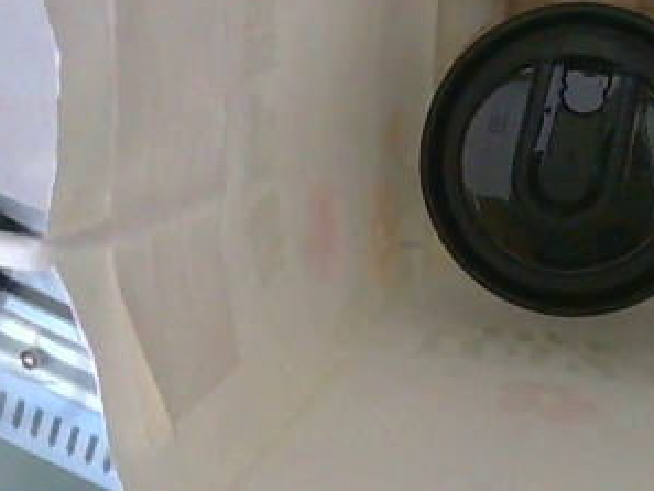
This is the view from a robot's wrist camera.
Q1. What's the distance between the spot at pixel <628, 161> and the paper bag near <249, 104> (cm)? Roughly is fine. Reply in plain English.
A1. roughly 11 cm

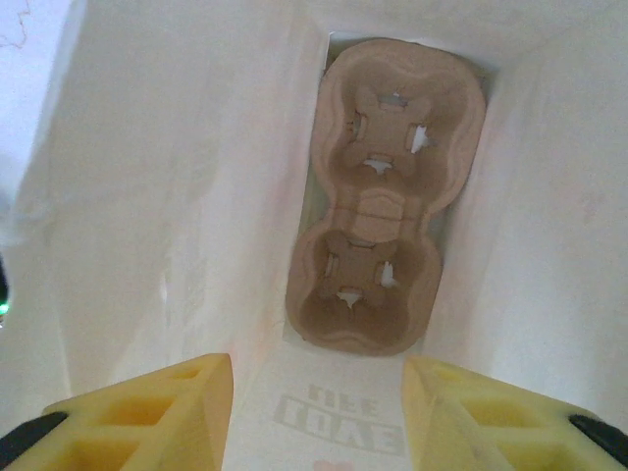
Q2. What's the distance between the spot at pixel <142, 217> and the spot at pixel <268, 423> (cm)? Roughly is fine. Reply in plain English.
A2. roughly 16 cm

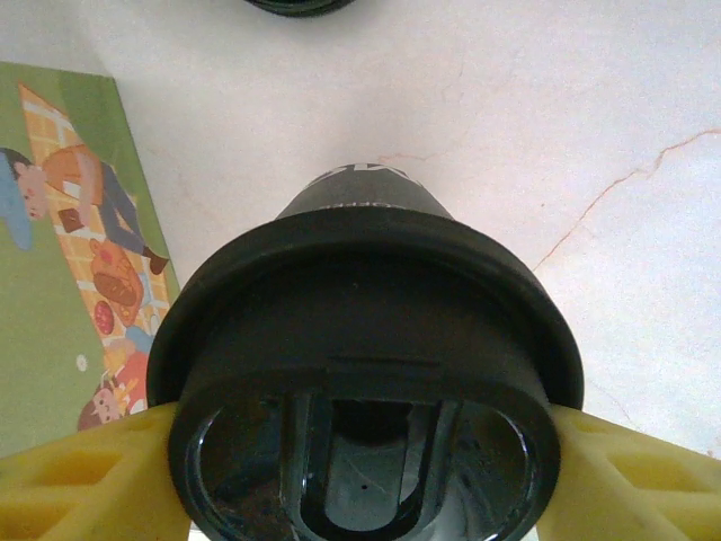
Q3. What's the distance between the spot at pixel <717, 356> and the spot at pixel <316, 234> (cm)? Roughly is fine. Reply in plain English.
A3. roughly 29 cm

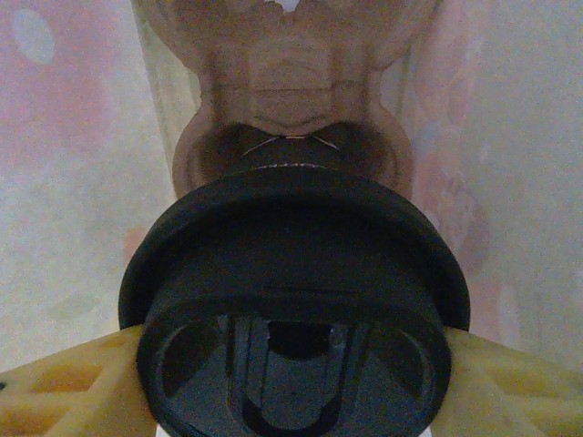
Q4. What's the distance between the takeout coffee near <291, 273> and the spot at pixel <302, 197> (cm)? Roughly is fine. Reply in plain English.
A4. roughly 2 cm

